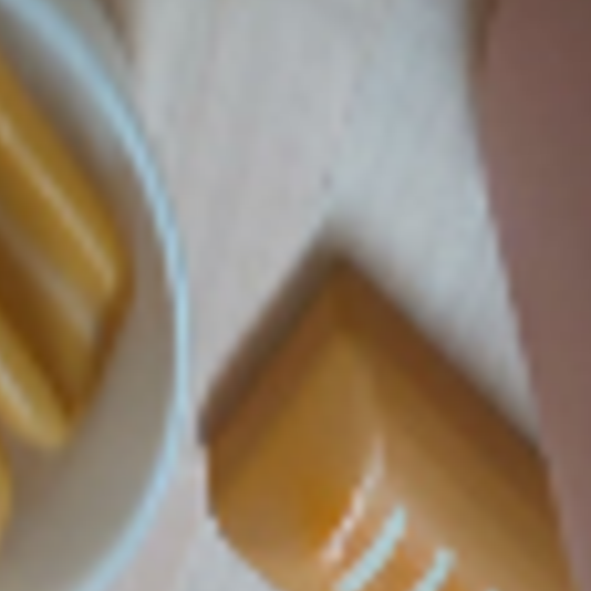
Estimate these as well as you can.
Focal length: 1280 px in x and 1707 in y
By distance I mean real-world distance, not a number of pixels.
Question: distance between the spot at [336, 88] and the spot at [378, 492]?
Answer: About 6.0 centimetres

Question: Between the bowl at [139, 316] and the spot at [430, 502], how far is it?
Answer: About 7.0 centimetres

Question: The bowl at [139, 316] — depth?
Answer: About 22.2 centimetres

